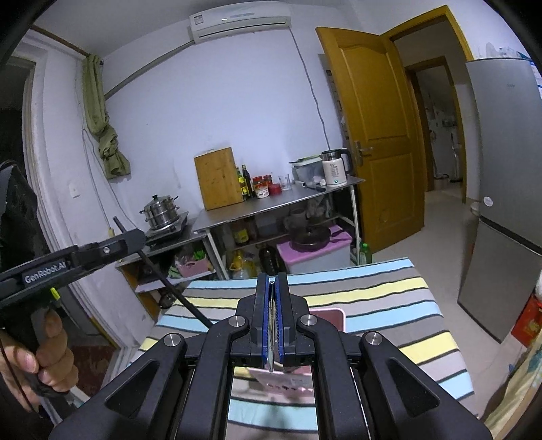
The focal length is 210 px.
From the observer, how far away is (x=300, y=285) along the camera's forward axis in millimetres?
572

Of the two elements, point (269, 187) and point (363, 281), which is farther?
point (269, 187)

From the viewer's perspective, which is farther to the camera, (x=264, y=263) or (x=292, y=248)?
(x=264, y=263)

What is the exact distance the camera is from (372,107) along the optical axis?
4.164ft

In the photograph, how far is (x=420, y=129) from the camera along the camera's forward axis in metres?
2.21

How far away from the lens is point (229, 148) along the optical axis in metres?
1.50

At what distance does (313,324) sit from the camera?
7.5 cm

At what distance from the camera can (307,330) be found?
7.3 cm

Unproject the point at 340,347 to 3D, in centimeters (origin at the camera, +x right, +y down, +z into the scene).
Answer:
(2.4, 4.1, 6.0)

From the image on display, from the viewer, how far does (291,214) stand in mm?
1695

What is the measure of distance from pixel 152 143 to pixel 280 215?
48.83 inches

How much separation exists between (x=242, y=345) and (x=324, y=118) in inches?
73.65

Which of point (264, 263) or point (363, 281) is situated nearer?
point (363, 281)

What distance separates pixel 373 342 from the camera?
2.38 inches

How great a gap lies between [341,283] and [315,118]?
1.51 metres

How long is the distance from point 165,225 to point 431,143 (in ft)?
12.19

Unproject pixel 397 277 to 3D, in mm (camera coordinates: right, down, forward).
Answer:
(342, 135, 472)

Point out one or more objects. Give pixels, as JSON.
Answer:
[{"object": "pink utensil holder", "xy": [330, 316]}, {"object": "thin pale utensil", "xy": [272, 324]}]
